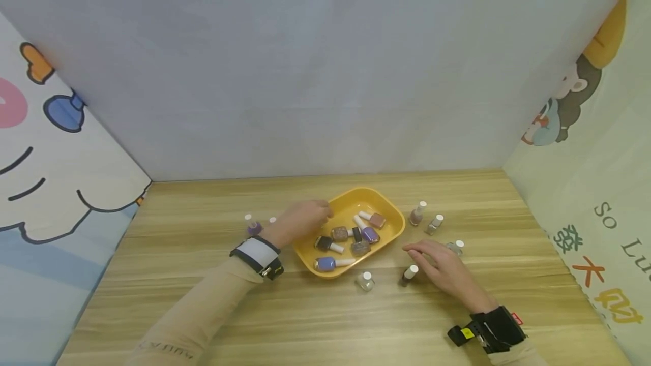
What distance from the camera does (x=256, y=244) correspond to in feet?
1.374

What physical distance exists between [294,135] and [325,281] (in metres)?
0.383

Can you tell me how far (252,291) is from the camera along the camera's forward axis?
0.530m

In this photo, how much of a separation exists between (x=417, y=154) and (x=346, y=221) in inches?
11.17

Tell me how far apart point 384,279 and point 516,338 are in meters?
0.231

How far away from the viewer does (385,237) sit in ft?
1.957

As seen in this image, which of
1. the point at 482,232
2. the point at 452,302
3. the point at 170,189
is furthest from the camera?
the point at 170,189

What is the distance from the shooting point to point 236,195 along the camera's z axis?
2.243 ft

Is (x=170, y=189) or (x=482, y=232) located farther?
(x=170, y=189)

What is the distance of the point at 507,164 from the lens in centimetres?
72.6

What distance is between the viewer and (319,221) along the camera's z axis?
1.622ft

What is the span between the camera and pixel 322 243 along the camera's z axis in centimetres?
59.3

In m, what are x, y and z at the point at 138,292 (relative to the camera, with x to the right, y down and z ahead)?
(-0.387, 0.242, 0.524)

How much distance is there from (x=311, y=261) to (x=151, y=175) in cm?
50.3

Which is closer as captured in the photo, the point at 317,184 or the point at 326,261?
the point at 326,261

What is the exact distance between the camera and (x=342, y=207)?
0.645 meters

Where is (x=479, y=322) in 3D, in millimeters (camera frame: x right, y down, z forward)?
(243, 249, 421)

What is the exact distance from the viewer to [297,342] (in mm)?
460

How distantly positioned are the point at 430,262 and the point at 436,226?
139mm

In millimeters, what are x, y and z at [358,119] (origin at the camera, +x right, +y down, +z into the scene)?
(69, -172, 619)

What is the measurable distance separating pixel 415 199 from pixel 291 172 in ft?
1.119

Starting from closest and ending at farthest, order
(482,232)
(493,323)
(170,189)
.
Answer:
(493,323) < (482,232) < (170,189)
